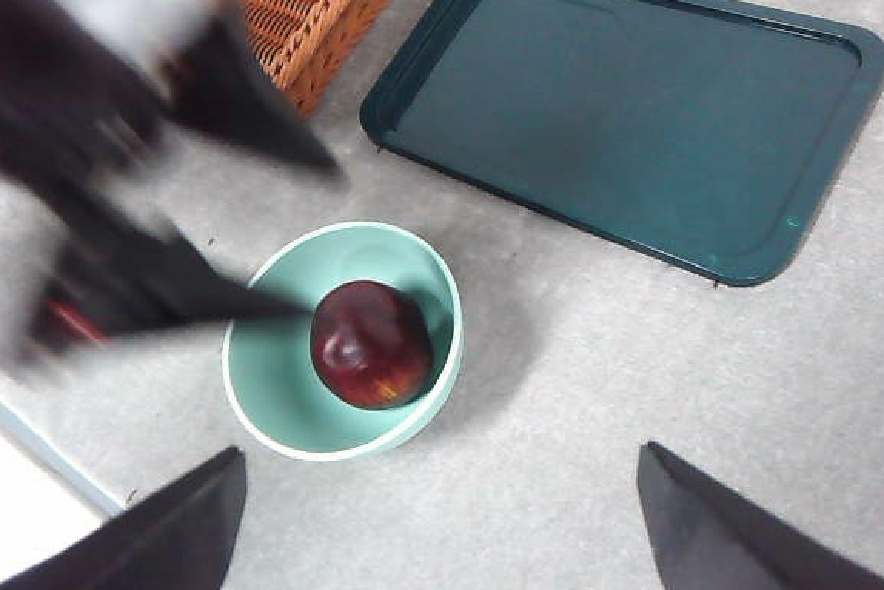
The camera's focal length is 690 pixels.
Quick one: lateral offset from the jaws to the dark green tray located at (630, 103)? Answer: Right: 10.7 cm.
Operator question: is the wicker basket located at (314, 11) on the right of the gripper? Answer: Nope.
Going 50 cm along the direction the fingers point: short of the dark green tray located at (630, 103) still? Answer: Nope.
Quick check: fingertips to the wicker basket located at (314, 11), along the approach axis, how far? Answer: About 33.9 cm.
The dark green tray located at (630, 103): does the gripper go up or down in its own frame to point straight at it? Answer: Up.
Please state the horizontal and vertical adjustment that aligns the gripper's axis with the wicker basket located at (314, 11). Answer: Left: 7.5 cm, up: 8.2 cm.
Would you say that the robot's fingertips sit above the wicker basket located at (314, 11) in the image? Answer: Nope.
